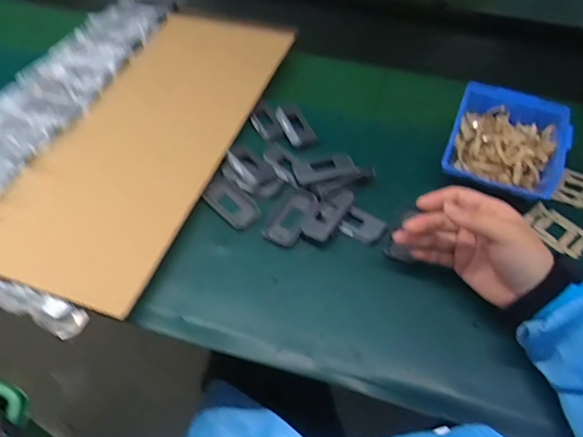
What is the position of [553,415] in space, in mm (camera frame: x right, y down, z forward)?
(226, 170, 388)

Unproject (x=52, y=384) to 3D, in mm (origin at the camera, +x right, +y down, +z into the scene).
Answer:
(-567, 395, 1071)

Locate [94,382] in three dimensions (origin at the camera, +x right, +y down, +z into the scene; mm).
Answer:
(-471, 394, 1081)

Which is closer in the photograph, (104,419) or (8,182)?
(8,182)

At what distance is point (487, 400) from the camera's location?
408 millimetres

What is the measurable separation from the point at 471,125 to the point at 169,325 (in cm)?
40.3

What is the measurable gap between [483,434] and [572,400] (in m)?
0.14

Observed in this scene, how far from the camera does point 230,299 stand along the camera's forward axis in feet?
1.52

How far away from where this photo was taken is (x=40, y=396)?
3.480 ft

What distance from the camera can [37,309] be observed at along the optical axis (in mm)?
434

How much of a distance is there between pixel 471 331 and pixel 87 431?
3.216 feet

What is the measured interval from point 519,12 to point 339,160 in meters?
0.46

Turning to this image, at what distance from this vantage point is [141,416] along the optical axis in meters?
1.05

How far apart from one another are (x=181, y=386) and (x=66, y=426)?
11.24 inches

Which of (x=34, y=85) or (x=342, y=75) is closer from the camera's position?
(x=34, y=85)

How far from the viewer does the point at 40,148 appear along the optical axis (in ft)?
1.78

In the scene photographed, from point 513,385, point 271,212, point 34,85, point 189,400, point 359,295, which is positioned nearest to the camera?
point 513,385

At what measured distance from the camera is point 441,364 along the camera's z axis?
0.43 m

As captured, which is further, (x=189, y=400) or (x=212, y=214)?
(x=189, y=400)

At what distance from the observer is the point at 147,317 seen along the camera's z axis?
44.4cm

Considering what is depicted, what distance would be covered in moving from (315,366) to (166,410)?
2.512 feet

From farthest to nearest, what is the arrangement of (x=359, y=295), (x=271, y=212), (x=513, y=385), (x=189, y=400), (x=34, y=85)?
(x=189, y=400) > (x=34, y=85) > (x=271, y=212) > (x=359, y=295) > (x=513, y=385)

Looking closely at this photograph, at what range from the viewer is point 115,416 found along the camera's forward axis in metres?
1.06
